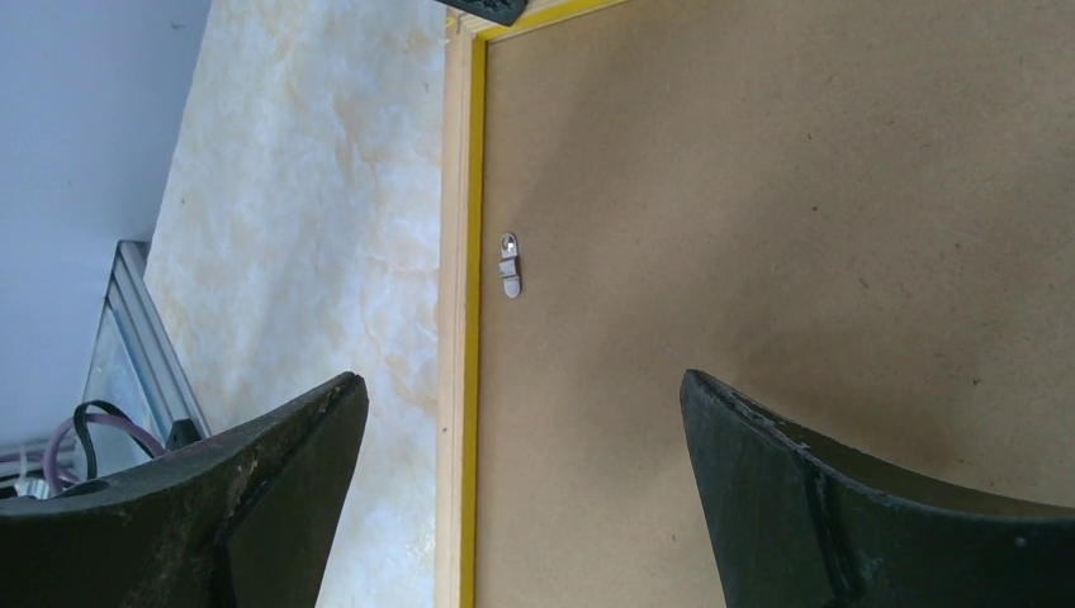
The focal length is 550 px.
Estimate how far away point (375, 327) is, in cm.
27.5
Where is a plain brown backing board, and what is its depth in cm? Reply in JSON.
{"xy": [781, 167], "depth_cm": 15.3}
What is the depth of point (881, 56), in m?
0.137
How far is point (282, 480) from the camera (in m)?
0.098
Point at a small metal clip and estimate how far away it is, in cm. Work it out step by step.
Position in the image: (508, 243)
Endpoints: (506, 233), (511, 298)
Size in pixels = √((511 − 506)² + (298 − 233)²) = 65 px
Actual size ≈ 2.5 cm
Distance = focal length × actual size / size in pixels = 550 × 2.5 / 65 = 21.2 cm
